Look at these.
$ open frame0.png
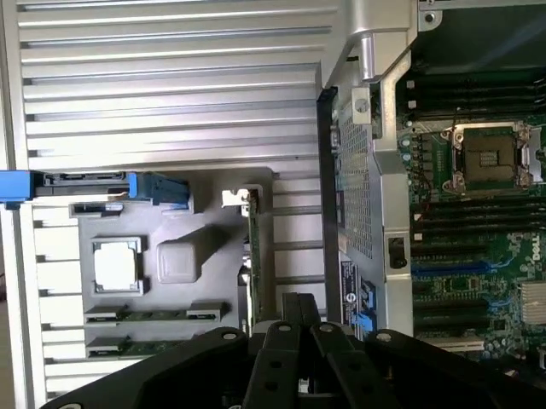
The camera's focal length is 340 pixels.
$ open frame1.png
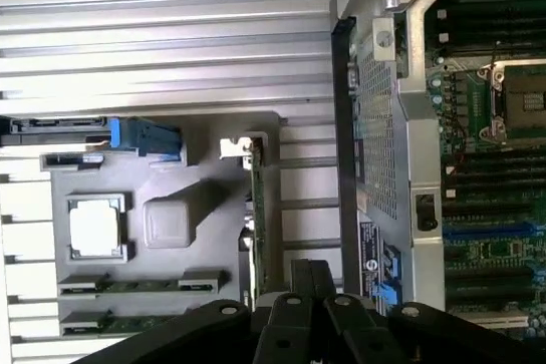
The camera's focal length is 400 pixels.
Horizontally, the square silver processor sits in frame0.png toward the left.
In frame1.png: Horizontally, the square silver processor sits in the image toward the left.
